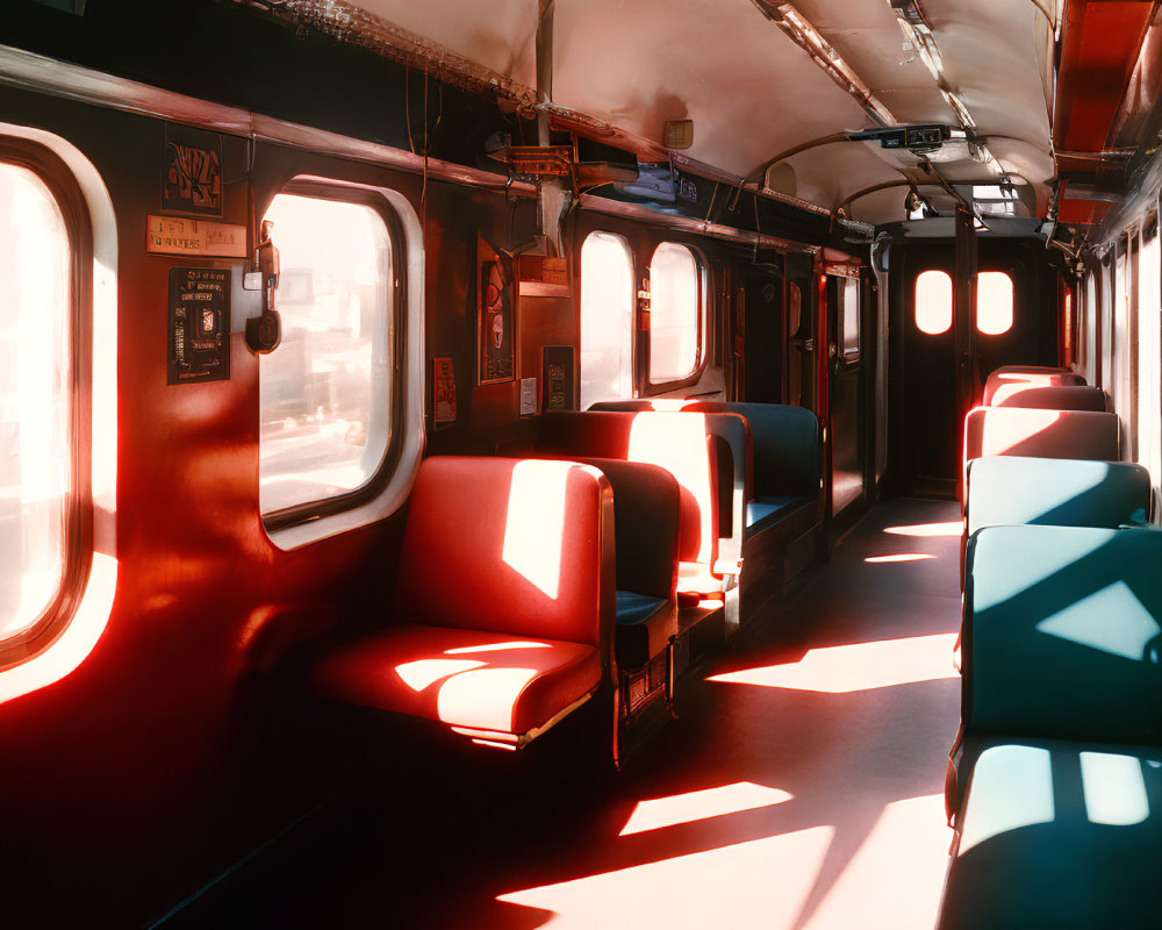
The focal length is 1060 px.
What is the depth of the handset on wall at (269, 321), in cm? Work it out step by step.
Endpoints: (264, 220), (263, 354)
Physical size: about 35.1 cm
Apparent size = sqrt((264 - 263)^2 + (354 - 220)^2) = 134 px
Distance = focal length * physical size / apparent size = 1060 * 35.1 / 134 = 277.7 cm
